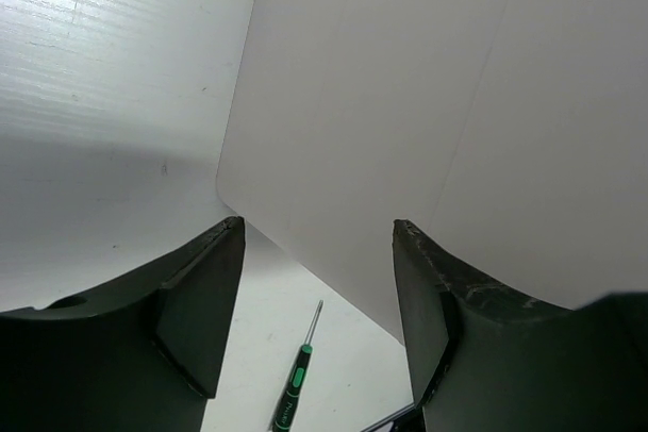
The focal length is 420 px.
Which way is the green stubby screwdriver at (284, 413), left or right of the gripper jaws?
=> Left.
